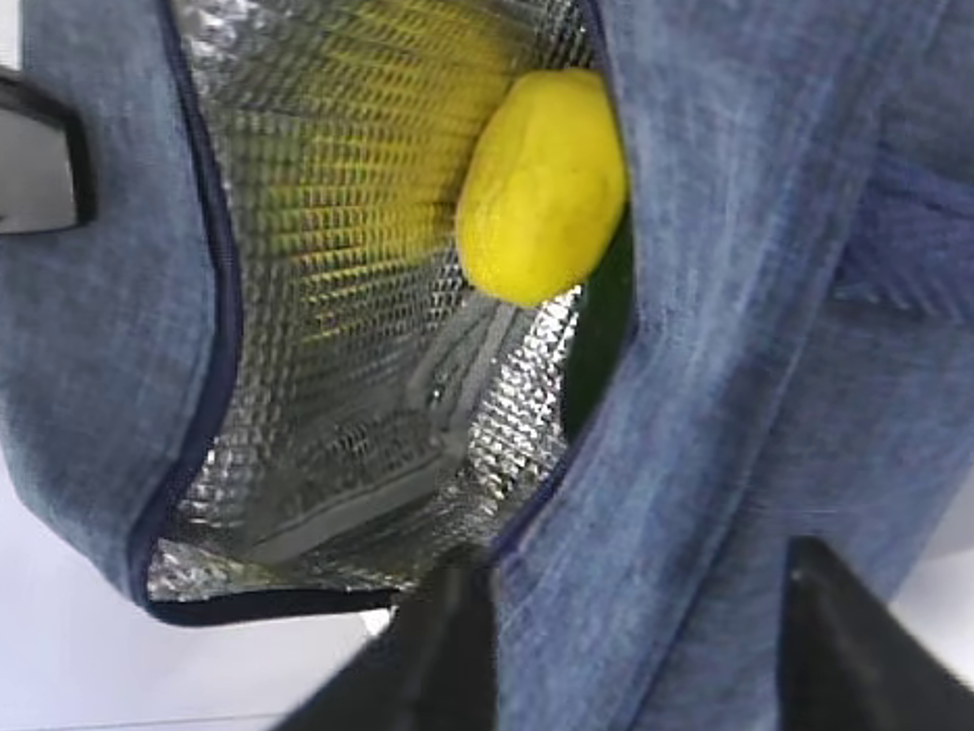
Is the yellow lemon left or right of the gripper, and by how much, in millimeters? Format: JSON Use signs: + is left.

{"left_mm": 20}

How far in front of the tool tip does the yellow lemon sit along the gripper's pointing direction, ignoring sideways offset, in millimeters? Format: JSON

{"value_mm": 183}

